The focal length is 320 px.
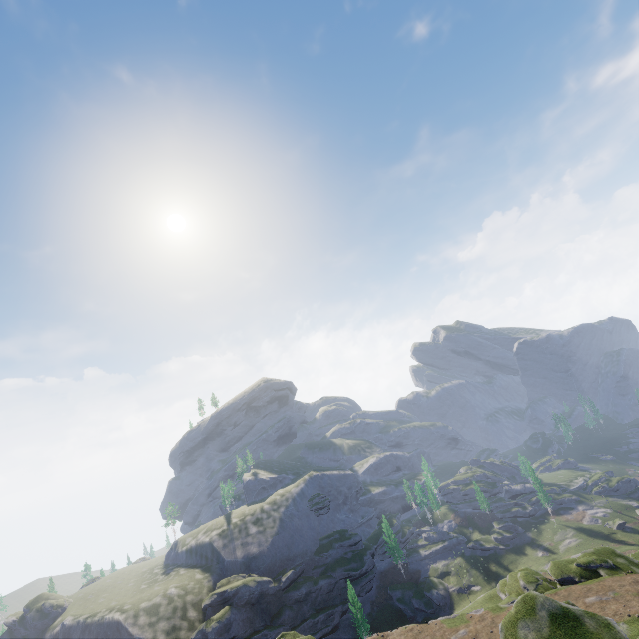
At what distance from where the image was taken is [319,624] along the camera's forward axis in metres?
73.7

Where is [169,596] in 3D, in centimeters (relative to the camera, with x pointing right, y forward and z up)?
(-3554, 7556, -6553)

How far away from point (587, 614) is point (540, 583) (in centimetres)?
2058

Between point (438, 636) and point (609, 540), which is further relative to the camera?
point (609, 540)

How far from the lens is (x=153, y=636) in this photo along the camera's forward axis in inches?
2645

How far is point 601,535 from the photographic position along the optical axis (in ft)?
253

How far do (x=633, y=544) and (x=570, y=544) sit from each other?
11860 mm

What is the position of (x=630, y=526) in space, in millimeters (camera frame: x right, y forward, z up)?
(76597, 78688, -51024)

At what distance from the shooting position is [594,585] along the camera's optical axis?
39.2m

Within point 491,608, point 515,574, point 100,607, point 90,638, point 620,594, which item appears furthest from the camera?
point 100,607

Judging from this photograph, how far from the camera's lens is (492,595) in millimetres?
59500

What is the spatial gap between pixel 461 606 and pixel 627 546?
128 feet

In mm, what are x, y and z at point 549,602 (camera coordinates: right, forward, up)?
(20248, 28109, -24903)

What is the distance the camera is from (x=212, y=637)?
210ft

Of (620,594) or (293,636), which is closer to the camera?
(620,594)

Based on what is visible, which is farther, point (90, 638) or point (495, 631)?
point (90, 638)

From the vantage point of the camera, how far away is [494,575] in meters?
78.8

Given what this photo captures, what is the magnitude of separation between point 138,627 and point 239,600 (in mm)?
21695

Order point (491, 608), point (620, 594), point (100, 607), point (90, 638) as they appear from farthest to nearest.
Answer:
point (100, 607), point (90, 638), point (491, 608), point (620, 594)

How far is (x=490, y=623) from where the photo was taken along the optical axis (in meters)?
38.8

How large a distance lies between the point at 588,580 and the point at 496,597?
25.0m

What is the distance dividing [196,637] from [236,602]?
904 centimetres

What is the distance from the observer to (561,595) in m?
39.4
